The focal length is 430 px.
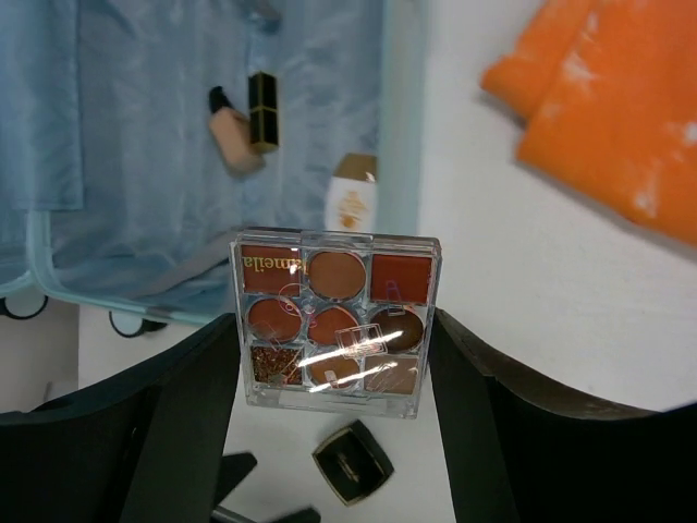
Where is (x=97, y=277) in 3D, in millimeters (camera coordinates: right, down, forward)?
(-287, 14, 484)

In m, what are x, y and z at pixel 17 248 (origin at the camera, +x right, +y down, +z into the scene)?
(-0.380, -0.018, 0.486)

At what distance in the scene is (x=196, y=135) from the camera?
48.1 centimetres

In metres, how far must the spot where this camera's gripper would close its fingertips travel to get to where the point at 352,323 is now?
0.015

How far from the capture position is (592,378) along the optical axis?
340 mm

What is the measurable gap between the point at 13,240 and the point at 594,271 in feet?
1.946

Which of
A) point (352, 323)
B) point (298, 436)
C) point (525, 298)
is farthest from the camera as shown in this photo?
point (298, 436)

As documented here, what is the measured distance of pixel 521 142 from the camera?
1.096 ft

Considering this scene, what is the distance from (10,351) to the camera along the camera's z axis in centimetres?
61.6

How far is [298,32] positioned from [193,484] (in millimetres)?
426

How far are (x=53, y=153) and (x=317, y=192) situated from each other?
30.6cm

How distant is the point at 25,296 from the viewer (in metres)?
0.547

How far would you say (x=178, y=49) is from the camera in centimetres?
49.0

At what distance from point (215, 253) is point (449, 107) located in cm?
28.0

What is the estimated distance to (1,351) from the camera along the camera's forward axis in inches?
23.89

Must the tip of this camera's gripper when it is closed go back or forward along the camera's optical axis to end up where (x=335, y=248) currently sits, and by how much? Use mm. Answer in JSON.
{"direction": "back", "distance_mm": 24}

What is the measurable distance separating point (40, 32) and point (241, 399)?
0.455 m

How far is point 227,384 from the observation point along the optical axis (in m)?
0.124

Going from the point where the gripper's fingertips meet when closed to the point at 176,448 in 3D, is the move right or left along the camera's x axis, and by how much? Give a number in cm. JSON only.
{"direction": "left", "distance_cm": 3.1}

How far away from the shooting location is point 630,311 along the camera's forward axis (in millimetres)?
327

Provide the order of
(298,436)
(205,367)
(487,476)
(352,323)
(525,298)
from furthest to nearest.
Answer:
1. (298,436)
2. (525,298)
3. (352,323)
4. (205,367)
5. (487,476)

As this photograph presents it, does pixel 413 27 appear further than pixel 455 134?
No

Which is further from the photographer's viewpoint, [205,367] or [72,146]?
[72,146]

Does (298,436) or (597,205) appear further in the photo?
(298,436)

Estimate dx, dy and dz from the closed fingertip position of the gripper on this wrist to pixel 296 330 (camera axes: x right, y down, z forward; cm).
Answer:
(-1.2, 0.2, -1.0)

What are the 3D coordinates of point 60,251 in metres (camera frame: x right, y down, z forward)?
(-0.330, -0.015, 0.484)

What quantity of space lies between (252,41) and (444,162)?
25.2 centimetres
